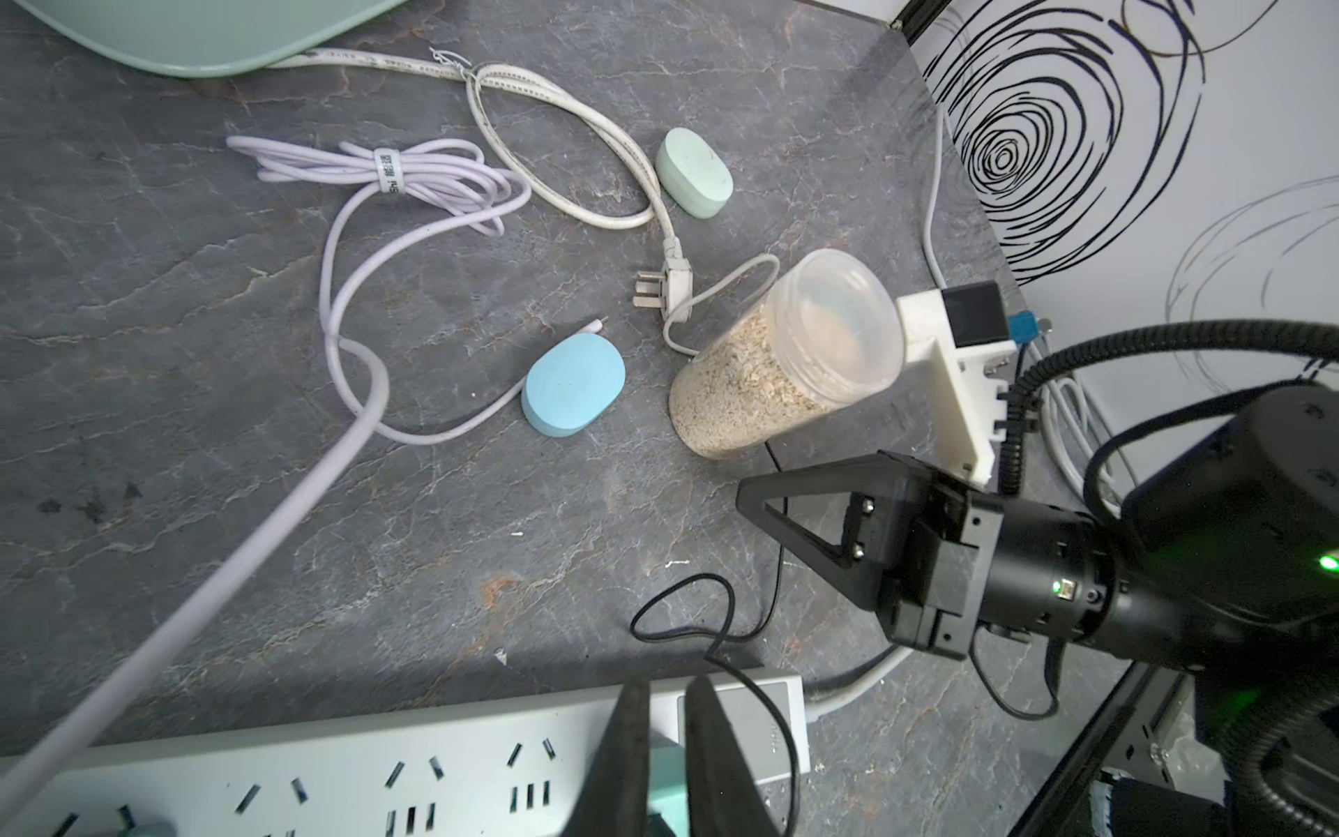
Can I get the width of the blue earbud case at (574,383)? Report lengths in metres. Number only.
0.041

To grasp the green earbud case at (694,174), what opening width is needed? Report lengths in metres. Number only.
0.059

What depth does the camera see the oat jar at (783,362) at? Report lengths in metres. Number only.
0.211

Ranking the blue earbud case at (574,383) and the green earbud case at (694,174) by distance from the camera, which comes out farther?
green earbud case

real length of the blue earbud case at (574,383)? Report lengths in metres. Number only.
0.061

